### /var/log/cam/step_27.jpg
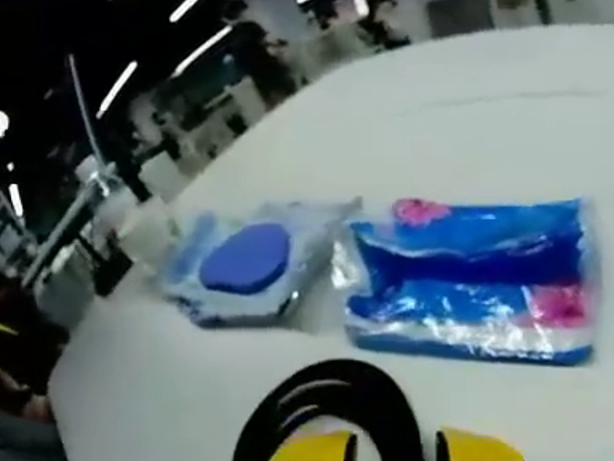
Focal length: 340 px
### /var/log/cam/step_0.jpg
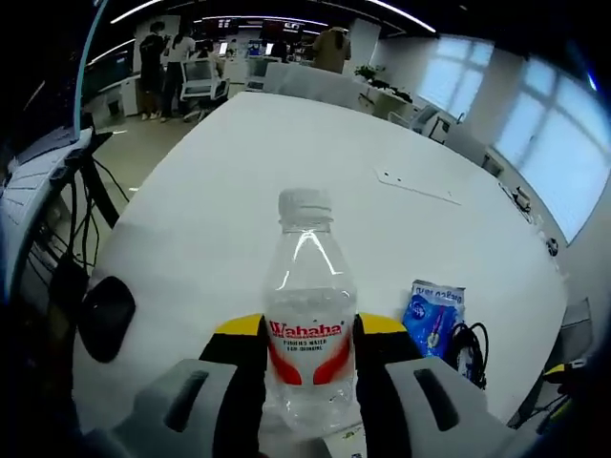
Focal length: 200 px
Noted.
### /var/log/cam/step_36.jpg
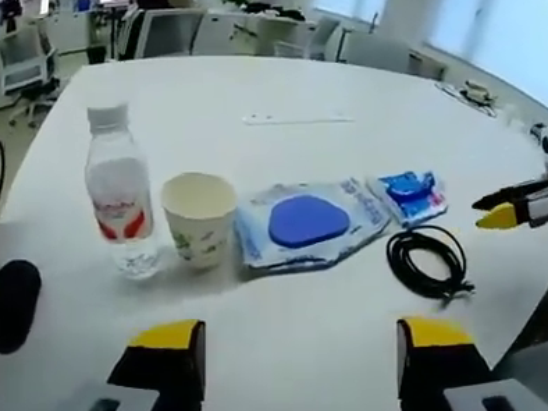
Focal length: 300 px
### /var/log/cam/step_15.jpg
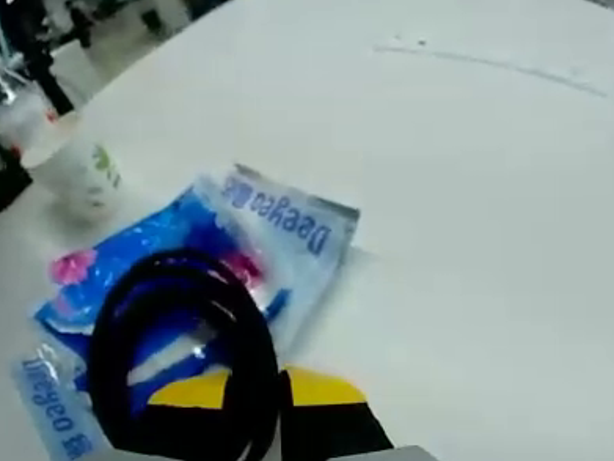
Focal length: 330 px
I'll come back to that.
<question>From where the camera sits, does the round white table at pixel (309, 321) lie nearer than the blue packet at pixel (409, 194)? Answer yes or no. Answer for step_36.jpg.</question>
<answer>yes</answer>
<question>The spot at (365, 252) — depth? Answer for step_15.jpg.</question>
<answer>0.181m</answer>
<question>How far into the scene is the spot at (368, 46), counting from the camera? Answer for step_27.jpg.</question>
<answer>2.607m</answer>
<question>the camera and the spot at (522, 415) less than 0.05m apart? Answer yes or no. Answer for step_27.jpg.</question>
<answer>no</answer>
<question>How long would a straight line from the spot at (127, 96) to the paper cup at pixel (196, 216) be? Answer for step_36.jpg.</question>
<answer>0.527m</answer>
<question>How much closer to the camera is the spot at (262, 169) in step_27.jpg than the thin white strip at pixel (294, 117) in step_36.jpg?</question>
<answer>0.118m</answer>
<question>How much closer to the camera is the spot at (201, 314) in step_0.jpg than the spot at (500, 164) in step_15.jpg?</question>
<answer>0.039m</answer>
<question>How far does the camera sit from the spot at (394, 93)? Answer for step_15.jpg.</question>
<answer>0.271m</answer>
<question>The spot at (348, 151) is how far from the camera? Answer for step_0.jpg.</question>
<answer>0.462m</answer>
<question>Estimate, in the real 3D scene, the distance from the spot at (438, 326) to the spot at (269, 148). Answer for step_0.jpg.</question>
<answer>0.417m</answer>
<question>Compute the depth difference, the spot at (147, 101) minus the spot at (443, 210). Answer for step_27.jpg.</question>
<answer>4.077m</answer>
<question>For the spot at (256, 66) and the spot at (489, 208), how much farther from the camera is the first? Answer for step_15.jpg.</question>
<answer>0.180m</answer>
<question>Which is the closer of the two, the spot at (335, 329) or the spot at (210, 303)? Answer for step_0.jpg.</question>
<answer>the spot at (335, 329)</answer>
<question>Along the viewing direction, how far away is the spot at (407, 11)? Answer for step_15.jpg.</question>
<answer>0.410m</answer>
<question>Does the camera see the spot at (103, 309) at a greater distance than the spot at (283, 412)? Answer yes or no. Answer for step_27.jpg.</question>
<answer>yes</answer>
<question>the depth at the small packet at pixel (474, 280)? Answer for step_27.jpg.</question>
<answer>0.148m</answer>
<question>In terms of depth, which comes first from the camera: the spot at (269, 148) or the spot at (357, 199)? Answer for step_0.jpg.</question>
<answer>the spot at (357, 199)</answer>
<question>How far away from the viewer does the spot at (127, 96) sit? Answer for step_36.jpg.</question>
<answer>0.611m</answer>
